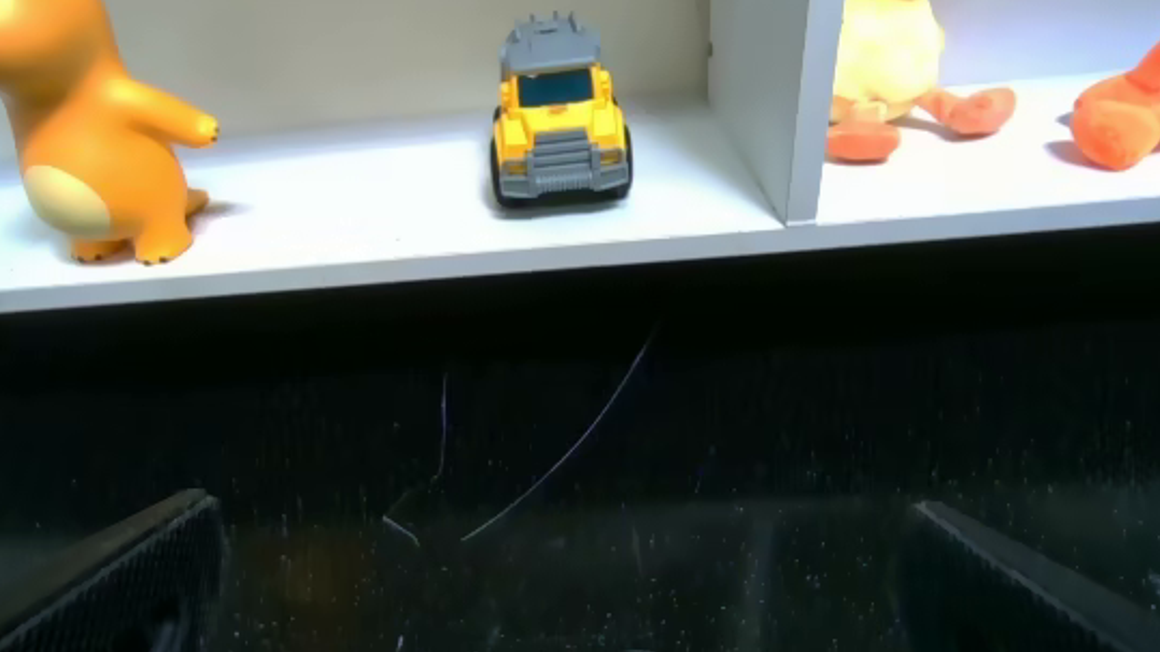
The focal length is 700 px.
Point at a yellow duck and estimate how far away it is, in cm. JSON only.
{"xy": [892, 31], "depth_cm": 33.2}
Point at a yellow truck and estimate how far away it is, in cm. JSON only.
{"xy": [562, 138], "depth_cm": 29.5}
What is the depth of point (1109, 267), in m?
0.413
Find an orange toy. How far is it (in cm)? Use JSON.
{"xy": [3, 13], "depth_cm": 25.3}
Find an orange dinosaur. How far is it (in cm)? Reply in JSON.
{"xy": [1156, 102], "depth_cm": 29.4}
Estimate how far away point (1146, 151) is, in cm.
29.0
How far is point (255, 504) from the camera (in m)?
0.321
